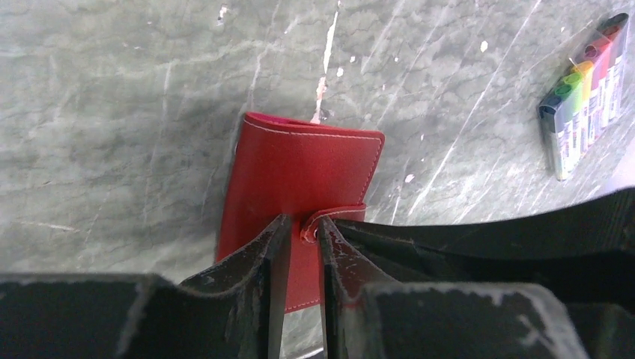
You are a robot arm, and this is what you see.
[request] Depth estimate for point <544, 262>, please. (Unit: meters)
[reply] about 0.087 m
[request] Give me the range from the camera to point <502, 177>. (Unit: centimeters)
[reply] about 29.6 cm
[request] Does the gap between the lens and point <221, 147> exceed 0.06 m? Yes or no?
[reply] yes
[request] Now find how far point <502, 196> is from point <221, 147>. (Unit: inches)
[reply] about 11.3 in
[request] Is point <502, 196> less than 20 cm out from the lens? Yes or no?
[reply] no
